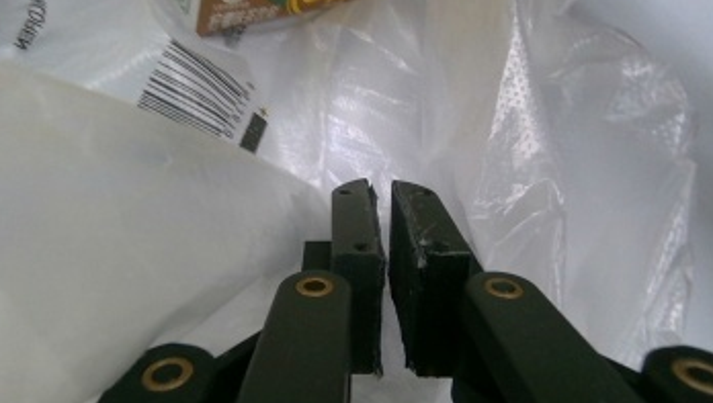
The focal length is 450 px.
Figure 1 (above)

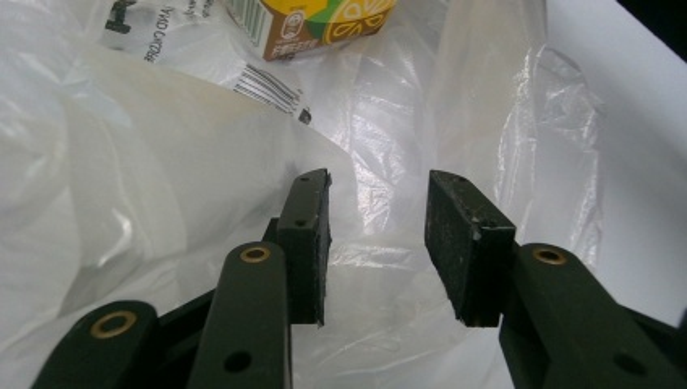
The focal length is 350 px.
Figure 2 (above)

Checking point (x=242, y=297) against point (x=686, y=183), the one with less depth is point (x=242, y=297).
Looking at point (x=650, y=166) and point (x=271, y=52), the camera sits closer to point (x=271, y=52).
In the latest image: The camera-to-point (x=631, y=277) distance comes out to 16.8 cm.
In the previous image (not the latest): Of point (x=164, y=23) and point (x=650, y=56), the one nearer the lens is point (x=164, y=23).
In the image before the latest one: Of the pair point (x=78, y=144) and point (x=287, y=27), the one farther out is point (x=287, y=27).
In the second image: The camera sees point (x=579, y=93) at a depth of 22.0 cm.
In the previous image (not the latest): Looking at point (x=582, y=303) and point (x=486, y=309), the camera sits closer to point (x=486, y=309).
